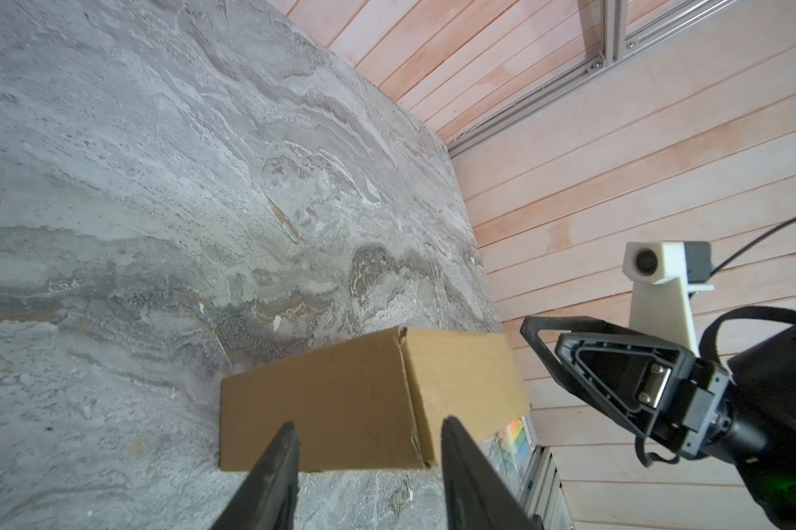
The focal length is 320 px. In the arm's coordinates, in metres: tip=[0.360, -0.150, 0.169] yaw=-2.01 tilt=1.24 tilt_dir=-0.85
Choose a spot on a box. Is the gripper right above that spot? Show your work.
Box: at (342, 405)
Where the gripper would land: (166, 454)
Error right in the image ≈ 0.025 m
Error up in the image ≈ 0.015 m
Image right, in the arm's axes = (cos(yaw), sin(yaw)) = (cos(-2.01), sin(-2.01)) = (-0.425, -0.905)
Image up, in the arm's axes = (-sin(yaw), cos(yaw)) = (0.905, -0.425)
Move = error right × image right + error up × image up = 0.025 × (-0.425, -0.905) + 0.015 × (0.905, -0.425) = (0.003, -0.029) m
New position = tip + move = (0.360, -0.150) + (0.003, -0.029) = (0.363, -0.179) m
Length of the move = √(0.003² + (-0.029)²) = 0.029 m
Lined up (within 0.02 m)? 0.029 ≥ 0.02, so no
